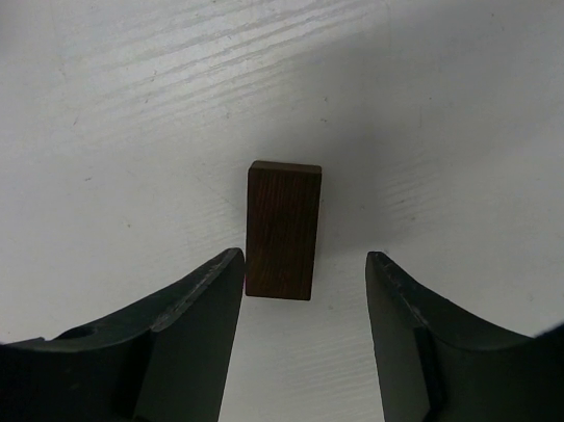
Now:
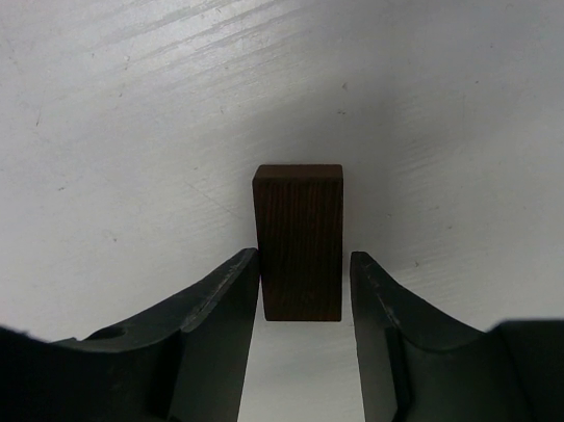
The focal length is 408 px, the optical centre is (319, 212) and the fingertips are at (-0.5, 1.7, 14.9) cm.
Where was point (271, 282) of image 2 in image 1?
[254, 260]
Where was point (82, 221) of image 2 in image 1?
[102, 208]
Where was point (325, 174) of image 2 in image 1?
[307, 170]
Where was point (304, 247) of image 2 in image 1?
[288, 229]
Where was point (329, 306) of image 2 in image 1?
[301, 285]
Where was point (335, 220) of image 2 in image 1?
[315, 205]
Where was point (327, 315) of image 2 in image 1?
[299, 294]
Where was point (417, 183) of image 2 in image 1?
[385, 181]
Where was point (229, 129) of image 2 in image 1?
[232, 131]
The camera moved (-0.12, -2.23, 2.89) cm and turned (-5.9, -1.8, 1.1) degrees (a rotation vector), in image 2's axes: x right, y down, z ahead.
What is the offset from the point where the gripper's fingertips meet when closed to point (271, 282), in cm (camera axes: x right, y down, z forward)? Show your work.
In image 1: (254, 260)
Lens distortion: small
With the camera's turn undone = (254, 260) rotated by (5.9, 1.8, -1.1) degrees = (268, 219)
Shift in y = 219 - 282 = -63 px
Pixels from centre = 219 - 212 = 7 px
Depth = (focal length * move down - pixels from centre * move ahead) / shift = (408 * (-2.23) - 7 * 2.89) / (-63) = (-909.84 - 20.23) / (-63) = -930.07 / (-63) = 14.8 cm
Right of the camera = (x - centre x) * depth / focal length = (271 - 319) * 14.8 / 408 = -1.7 cm
Down from the camera = (y - centre y) * depth / focal length = (282 - 212) * 14.8 / 408 = 2.5 cm
From the fingertips = (right, down, depth) - fingertips = (-1.7, 2.5, 14.8) - (-0.5, 1.7, 14.9) = (-1.2, 0.8, -0.1) cm
Between the fingers? yes
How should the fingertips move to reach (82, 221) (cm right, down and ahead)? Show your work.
In image 1: (102, 208)
Lens distortion: small
With the camera's turn undone = (102, 208) rotated by (5.9, 1.8, -1.1) degrees = (117, 170)
Shift in y = 170 - 221 = -51 px
Pixels from centre = 170 - 212 = -42 px
Depth = (focal length * move down - pixels from centre * move ahead) / shift = (408 * (-2.23) - (-42) * 2.89) / (-51) = (-909.84 - (-121.38)) / (-51) = -788.46 / (-51) = 15.5 cm
Right of the camera = (x - centre x) * depth / focal length = (82 - 319) * 15.5 / 408 = -9.0 cm
Down from the camera = (y - centre y) * depth / focal length = (221 - 212) * 15.5 / 408 = 0.3 cm
From the fingertips = (right, down, depth) - fingertips = (-9.0, 0.3, 15.5) - (-0.5, 1.7, 14.9) = (-8.5, -1.4, 0.6) cm
Between the fingers? no
